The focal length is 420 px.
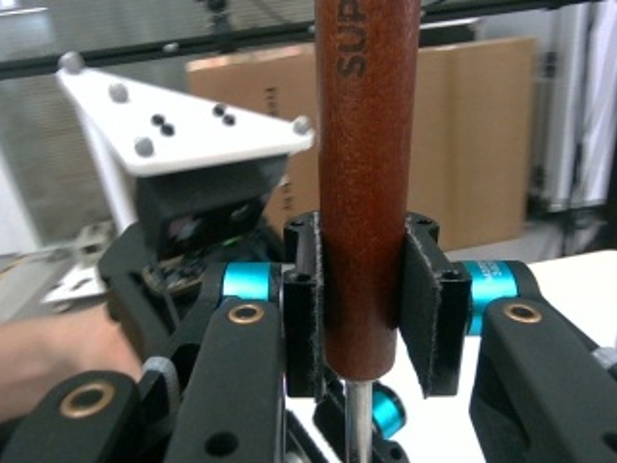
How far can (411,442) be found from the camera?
13.62 inches

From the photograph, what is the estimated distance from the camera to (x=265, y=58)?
1.65 metres

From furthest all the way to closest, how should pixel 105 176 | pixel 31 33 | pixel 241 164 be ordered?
pixel 31 33 > pixel 105 176 > pixel 241 164

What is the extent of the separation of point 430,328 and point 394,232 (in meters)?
0.02

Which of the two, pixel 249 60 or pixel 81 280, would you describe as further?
pixel 81 280

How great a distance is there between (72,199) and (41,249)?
409 millimetres

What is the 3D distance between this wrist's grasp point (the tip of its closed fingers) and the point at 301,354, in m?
0.04

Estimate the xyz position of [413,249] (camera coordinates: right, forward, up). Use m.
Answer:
(0.022, 0.089, -0.004)

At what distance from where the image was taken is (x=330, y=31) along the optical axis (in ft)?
0.25

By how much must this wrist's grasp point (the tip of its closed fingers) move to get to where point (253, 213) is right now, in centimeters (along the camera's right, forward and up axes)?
(-3.3, 6.0, 1.4)

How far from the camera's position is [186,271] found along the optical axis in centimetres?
16.5

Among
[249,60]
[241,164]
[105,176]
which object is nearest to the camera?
[241,164]

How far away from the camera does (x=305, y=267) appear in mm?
81

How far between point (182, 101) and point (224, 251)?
0.06 meters

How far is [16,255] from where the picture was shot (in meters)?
2.66

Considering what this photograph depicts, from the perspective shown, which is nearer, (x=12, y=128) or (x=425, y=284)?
(x=425, y=284)

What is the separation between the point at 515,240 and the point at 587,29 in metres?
1.15

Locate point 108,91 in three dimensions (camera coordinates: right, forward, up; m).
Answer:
(-0.070, 0.148, 0.049)

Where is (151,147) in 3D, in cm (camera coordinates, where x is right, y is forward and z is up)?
(-4.9, 13.1, 2.6)

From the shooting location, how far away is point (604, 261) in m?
0.57

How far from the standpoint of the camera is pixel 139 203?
0.15 meters

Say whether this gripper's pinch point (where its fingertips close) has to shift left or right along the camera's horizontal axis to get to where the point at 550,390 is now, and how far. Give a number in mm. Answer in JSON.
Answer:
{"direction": "right", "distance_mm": 20}

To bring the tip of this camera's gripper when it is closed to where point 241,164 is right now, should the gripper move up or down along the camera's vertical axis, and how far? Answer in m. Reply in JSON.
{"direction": "up", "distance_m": 0.031}

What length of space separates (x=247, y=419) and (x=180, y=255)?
5.02 inches

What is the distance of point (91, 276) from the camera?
200.3cm

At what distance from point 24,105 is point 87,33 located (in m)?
0.55

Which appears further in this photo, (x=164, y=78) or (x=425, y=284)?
(x=164, y=78)
